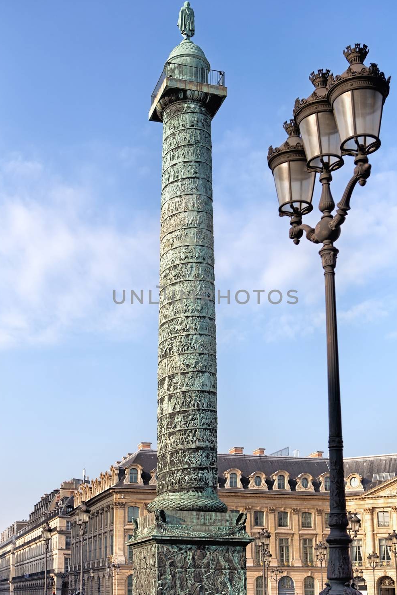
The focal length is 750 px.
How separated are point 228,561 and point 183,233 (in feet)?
25.2

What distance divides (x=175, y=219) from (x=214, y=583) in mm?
8480

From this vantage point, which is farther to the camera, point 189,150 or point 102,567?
point 102,567

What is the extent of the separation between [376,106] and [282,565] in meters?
48.7

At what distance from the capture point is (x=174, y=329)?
17.8 m

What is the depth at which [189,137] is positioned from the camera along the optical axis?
19300mm

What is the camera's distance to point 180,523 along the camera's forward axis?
16.3 metres

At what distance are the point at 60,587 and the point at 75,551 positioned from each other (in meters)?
6.89

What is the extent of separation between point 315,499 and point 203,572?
3876 centimetres

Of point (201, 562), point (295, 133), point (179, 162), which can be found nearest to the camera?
point (295, 133)

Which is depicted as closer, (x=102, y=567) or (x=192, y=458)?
(x=192, y=458)

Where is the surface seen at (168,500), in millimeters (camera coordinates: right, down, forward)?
(-660, 4528, 16756)

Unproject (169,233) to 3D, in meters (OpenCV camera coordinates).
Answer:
(-0.72, -1.59, 18.66)

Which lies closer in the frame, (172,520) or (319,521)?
(172,520)

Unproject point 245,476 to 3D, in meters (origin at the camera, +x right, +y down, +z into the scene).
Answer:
(3.33, 12.68, 53.21)

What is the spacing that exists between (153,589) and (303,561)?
3809 cm

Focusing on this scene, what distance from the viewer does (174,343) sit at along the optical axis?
1770 centimetres

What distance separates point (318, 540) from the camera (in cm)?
5222

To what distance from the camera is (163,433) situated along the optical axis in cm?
1750

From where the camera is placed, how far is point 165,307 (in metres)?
18.2

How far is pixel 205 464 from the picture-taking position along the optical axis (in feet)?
55.5

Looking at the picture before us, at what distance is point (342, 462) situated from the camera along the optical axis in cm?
588

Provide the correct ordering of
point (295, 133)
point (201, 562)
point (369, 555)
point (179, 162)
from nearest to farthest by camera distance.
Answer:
point (295, 133) → point (201, 562) → point (179, 162) → point (369, 555)
